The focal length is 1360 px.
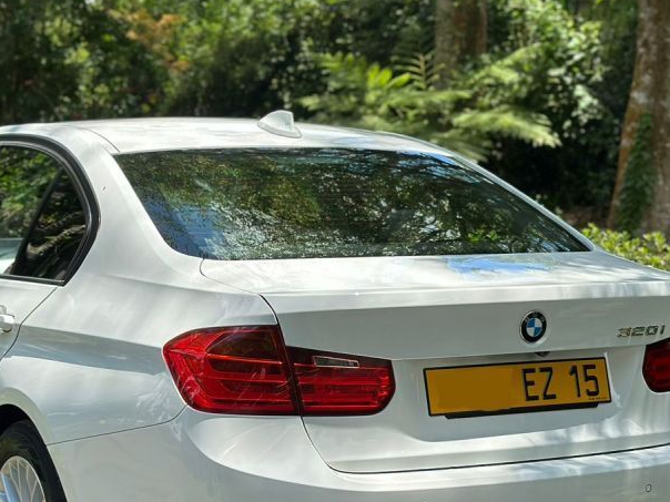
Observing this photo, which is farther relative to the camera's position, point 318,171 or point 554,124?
point 554,124

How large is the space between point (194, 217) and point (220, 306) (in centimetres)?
62

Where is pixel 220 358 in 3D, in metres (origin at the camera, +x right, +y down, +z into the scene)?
(-0.29, 0.27, 3.44)

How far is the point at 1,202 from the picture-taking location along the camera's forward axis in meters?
4.83

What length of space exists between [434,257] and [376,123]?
1048cm

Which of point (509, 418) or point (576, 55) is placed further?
point (576, 55)

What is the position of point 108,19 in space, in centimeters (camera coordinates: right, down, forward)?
(-328, -335, 1974)

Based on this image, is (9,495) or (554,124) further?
(554,124)

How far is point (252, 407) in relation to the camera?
3409 mm

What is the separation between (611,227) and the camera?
13.1 meters

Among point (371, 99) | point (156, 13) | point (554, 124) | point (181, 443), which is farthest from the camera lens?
point (156, 13)

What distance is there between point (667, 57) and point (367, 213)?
8423mm

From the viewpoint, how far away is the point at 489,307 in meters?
3.60

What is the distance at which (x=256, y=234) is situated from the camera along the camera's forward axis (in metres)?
4.01

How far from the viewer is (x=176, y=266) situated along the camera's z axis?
147 inches

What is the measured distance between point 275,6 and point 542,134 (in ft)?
26.6

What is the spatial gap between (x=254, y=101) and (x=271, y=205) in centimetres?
1825

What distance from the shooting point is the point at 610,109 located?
1725 centimetres

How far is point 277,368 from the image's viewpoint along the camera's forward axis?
135 inches

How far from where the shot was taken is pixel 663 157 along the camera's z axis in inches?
490

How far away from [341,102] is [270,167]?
10486 mm

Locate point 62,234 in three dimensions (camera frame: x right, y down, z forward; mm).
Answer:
(-862, -53, 4293)

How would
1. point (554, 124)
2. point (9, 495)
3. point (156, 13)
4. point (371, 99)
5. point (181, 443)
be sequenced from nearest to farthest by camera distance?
point (181, 443) → point (9, 495) → point (371, 99) → point (554, 124) → point (156, 13)
